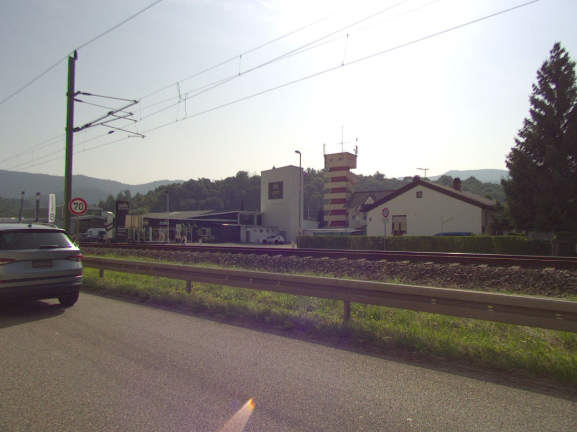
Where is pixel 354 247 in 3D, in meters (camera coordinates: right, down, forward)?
(4.58, 2.13, 29.03)

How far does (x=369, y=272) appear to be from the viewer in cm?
1020

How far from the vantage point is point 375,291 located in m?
8.63

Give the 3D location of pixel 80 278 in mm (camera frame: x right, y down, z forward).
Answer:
(-3162, 918, 6238)

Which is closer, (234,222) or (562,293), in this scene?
(562,293)

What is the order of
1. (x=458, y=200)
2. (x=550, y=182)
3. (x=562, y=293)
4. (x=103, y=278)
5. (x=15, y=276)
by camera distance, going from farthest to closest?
(x=458, y=200) > (x=550, y=182) > (x=562, y=293) > (x=103, y=278) > (x=15, y=276)

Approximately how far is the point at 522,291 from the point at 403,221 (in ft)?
86.2

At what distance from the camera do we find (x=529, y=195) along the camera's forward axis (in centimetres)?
2614

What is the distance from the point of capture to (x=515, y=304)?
6.92m

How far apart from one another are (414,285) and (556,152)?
2132 cm

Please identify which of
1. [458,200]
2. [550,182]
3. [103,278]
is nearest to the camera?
[103,278]

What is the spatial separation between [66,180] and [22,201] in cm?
6579

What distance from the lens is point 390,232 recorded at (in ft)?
112

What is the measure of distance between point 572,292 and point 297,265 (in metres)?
6.57

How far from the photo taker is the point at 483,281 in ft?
27.4

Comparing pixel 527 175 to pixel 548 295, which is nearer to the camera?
pixel 548 295

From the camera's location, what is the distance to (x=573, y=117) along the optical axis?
26208 mm

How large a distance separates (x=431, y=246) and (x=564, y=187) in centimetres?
870

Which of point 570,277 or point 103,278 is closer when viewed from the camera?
point 103,278

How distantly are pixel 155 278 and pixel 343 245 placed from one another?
2111 centimetres

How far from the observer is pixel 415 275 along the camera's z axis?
9389 mm

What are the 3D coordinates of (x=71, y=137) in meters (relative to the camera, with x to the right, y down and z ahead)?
(-10.51, -3.68, 19.99)

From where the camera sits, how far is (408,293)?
26.7 feet
